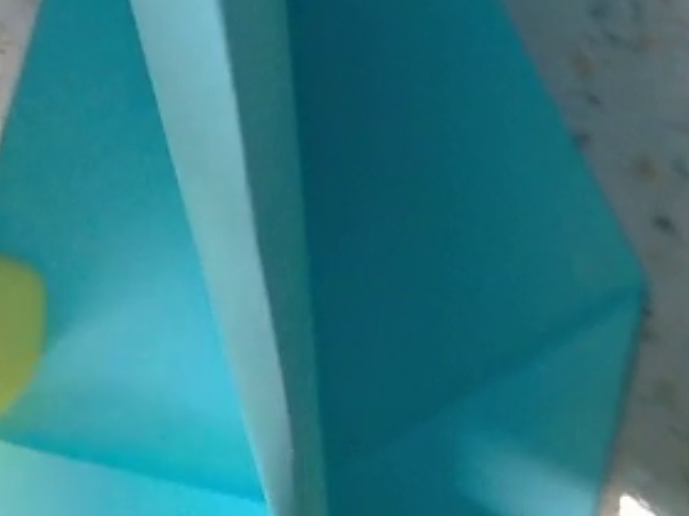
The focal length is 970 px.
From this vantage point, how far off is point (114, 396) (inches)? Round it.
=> 5 inches.
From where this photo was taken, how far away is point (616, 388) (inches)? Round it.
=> 4 inches.
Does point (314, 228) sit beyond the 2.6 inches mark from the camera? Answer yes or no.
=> Yes.
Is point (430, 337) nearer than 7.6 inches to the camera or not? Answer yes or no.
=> Yes.
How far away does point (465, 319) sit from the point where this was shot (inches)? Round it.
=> 4 inches.
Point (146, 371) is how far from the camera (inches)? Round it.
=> 5 inches.
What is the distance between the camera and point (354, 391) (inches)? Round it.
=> 5 inches.
